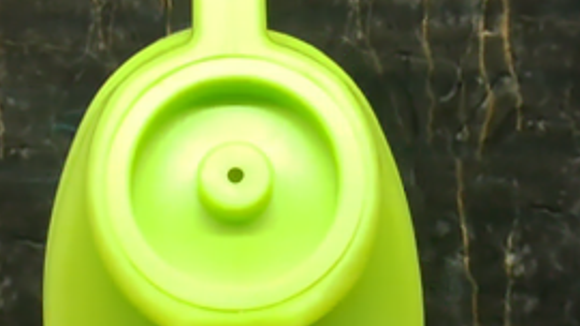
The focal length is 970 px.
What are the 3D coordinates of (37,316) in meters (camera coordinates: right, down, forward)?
(-0.141, 0.085, 0.547)

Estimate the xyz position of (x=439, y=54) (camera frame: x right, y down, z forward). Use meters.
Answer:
(0.086, -0.063, 0.560)

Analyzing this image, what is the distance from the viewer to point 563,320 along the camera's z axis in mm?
577

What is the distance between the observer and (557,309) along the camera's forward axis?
57.6 centimetres

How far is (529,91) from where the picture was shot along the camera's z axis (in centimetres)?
56.7

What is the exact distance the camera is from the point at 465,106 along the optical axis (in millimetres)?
564

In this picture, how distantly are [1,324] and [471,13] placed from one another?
0.320 meters

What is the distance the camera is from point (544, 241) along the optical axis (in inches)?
22.56

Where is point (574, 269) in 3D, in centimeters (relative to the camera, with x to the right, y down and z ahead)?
(16.4, 6.1, 57.6)

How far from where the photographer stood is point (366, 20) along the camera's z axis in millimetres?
555

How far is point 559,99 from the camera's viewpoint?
56.9cm

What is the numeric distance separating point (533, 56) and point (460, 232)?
0.110 meters

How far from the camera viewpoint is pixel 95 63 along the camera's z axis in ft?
1.774

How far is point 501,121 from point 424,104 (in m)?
0.046

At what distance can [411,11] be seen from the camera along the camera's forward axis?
1.828ft
